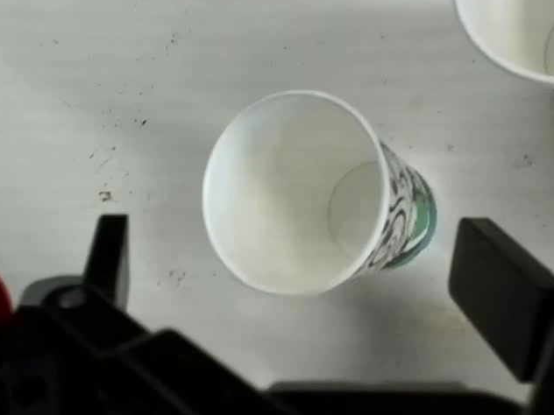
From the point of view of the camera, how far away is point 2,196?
0.537 meters

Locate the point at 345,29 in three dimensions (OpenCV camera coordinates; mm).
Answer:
(40, -107, 393)

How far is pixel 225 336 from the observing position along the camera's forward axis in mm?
414

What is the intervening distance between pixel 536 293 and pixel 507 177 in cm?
21.7

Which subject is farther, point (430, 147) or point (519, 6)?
point (430, 147)

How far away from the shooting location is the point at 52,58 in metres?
0.522

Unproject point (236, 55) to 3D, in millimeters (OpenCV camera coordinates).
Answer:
(-28, -102, 429)

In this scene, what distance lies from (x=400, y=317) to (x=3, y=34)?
0.431 meters

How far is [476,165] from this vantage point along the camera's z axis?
35.1 centimetres

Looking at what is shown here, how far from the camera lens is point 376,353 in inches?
14.45

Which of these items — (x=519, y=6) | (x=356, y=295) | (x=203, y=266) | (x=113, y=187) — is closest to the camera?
(x=519, y=6)

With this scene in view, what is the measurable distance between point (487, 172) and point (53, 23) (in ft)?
1.220

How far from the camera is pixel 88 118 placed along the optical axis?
492 mm

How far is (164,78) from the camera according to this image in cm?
45.8

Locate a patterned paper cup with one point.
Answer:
[291, 193]

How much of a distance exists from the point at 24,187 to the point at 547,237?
1.284 feet

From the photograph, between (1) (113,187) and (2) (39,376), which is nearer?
(2) (39,376)

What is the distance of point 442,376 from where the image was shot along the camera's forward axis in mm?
350
